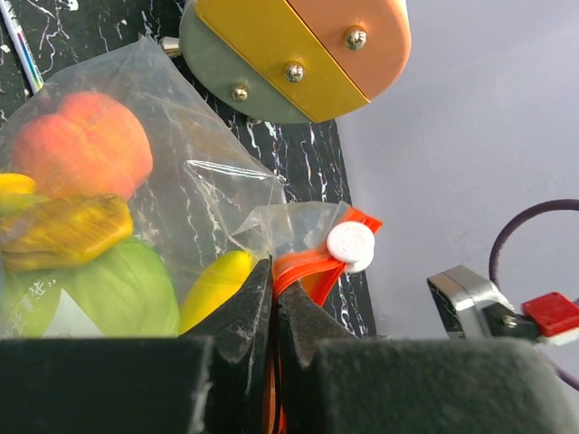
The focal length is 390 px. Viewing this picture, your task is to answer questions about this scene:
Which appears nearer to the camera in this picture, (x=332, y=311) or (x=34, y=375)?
(x=34, y=375)

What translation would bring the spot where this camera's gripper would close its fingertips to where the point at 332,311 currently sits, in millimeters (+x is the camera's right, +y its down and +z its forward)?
(79, 142, 522)

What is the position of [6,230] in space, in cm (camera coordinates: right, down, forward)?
(-14.9, 0.7, 20.0)

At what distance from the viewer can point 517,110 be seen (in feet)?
2.187

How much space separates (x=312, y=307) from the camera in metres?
0.098

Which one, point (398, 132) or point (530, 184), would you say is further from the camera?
point (398, 132)

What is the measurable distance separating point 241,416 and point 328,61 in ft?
1.346

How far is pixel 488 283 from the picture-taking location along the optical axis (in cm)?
19.7

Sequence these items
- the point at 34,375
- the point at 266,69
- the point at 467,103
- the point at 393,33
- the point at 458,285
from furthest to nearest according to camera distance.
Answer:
the point at 467,103 > the point at 266,69 > the point at 393,33 > the point at 458,285 > the point at 34,375

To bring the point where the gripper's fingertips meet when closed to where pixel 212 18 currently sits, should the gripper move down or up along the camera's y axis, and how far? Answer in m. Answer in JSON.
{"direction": "up", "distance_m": 0.210}

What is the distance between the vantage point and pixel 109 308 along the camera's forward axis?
0.201 meters

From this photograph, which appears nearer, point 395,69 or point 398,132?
point 395,69

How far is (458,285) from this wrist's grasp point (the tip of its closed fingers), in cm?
10.8

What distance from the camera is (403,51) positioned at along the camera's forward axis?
40.8 centimetres

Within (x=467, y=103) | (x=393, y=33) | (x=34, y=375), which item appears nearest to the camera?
(x=34, y=375)

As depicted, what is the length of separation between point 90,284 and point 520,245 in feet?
2.273

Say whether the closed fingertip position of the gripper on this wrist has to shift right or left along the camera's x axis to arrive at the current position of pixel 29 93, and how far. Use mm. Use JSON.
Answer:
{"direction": "left", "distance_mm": 213}

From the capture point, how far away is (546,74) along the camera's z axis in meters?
0.641

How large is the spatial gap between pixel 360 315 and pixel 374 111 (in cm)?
41.0

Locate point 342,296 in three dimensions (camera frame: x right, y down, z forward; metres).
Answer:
(0.095, 0.143, 0.709)

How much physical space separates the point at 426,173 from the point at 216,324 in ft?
2.408

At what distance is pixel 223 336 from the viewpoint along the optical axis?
78mm

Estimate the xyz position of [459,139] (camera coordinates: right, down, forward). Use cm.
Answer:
(31.0, -14.1, 72.1)

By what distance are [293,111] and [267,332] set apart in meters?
0.449

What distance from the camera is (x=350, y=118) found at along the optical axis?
0.833 meters

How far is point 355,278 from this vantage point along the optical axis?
0.764 meters

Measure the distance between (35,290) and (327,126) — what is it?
64.3 centimetres
